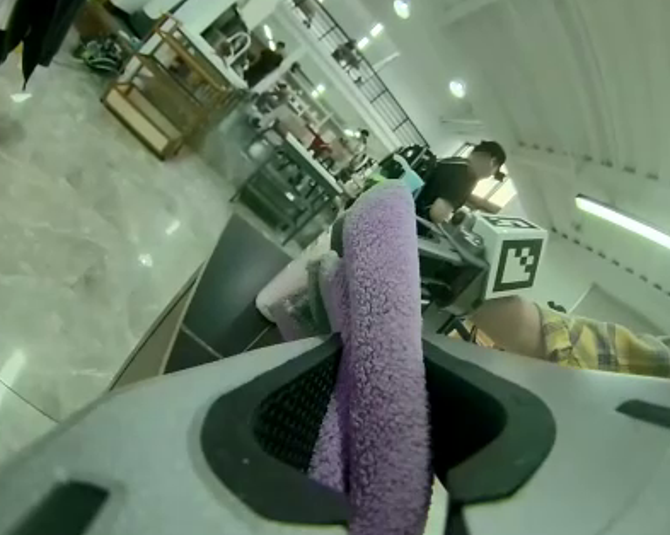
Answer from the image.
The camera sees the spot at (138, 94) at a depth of 1.54 meters.
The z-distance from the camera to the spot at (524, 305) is 0.23 meters.
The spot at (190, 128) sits 1.72 meters from the camera.
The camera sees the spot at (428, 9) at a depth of 1.70 meters.
